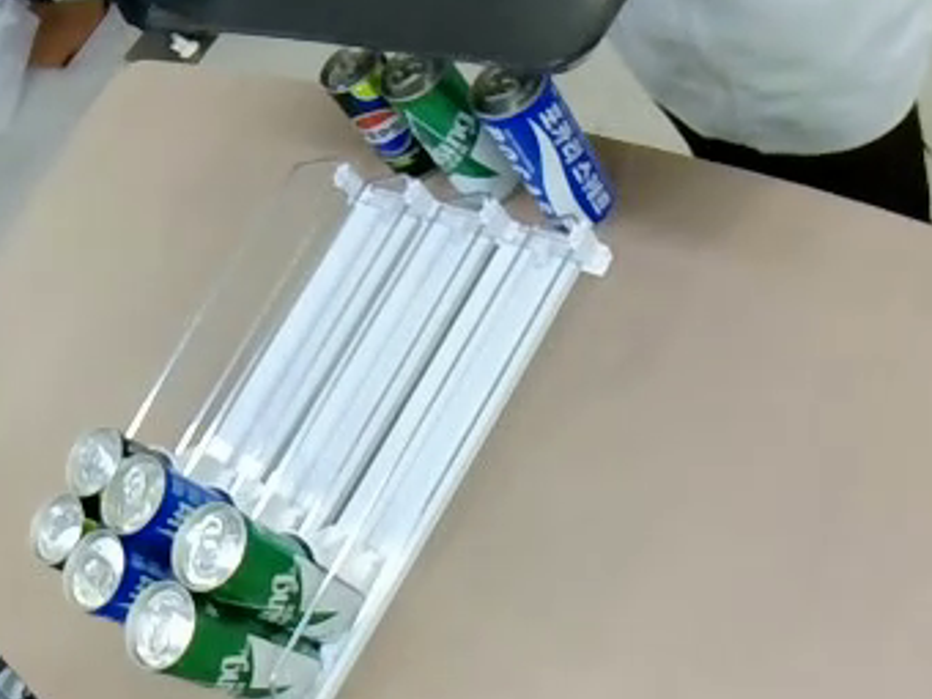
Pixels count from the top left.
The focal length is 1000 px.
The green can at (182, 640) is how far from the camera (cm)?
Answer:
53.7
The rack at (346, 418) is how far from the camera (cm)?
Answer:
71.2
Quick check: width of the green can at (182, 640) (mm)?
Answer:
44
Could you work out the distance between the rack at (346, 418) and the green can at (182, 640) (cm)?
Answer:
23.7
